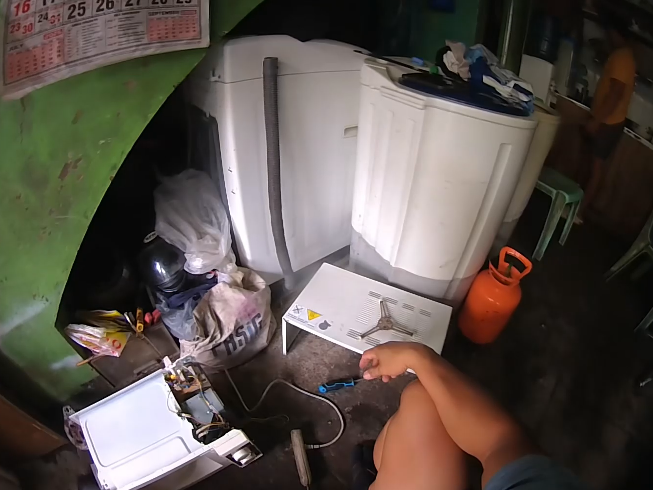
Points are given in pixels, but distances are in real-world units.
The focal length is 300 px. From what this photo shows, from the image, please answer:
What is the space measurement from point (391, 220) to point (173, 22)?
0.766 metres

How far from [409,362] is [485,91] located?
737mm

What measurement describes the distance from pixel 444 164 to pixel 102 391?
1242 mm

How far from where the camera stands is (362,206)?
100.0 centimetres

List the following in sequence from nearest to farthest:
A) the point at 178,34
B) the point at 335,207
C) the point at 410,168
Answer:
the point at 178,34 → the point at 410,168 → the point at 335,207

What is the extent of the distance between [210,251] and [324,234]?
422 millimetres

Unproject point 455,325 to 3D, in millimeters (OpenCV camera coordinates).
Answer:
(516, 323, 1095)

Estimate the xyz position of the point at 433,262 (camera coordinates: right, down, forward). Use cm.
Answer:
(32.2, 5.3, 86.7)

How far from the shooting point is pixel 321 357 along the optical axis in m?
0.999

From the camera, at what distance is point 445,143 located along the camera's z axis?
0.634 metres

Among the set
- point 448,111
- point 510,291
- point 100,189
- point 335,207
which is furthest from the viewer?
point 335,207

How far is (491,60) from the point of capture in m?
0.715

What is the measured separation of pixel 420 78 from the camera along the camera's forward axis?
71.9 centimetres

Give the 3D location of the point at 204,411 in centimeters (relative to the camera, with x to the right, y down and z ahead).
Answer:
(-30.5, 41.2, 61.7)

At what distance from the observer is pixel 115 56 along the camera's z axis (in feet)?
1.118

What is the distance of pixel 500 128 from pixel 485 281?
548mm

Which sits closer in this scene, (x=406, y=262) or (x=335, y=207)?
(x=406, y=262)

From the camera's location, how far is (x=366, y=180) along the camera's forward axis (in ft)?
3.053

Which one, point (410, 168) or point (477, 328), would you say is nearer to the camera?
point (410, 168)

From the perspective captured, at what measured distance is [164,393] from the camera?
61.3 centimetres

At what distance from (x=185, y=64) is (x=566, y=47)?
245.6 cm

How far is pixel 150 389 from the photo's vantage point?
2.003ft
